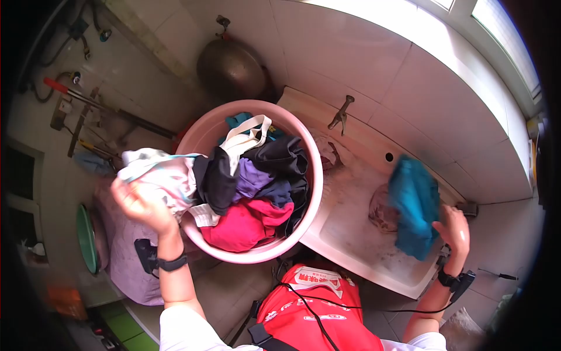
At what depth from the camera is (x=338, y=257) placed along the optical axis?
1.839 feet

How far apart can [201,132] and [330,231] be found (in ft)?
1.954

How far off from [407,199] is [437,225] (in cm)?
11.6

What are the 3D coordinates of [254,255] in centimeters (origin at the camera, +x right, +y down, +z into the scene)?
(-6.0, 23.0, 41.0)

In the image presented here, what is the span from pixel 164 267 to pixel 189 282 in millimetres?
86

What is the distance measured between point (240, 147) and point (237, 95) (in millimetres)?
361

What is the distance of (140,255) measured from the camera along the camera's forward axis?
22.8 centimetres

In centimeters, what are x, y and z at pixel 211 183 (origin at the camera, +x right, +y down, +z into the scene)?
(-15.4, 4.3, 39.6)

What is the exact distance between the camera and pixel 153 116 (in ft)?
2.636

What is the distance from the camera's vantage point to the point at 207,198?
0.413m

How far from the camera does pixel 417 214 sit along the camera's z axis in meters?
0.346

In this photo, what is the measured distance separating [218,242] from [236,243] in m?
0.050

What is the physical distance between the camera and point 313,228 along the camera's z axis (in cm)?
60.6

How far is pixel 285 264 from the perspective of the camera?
82.5 cm

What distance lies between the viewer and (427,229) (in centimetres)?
35.7

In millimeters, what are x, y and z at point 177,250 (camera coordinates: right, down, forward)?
(-177, 151, 254)

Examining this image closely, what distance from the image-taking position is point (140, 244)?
23.3 cm
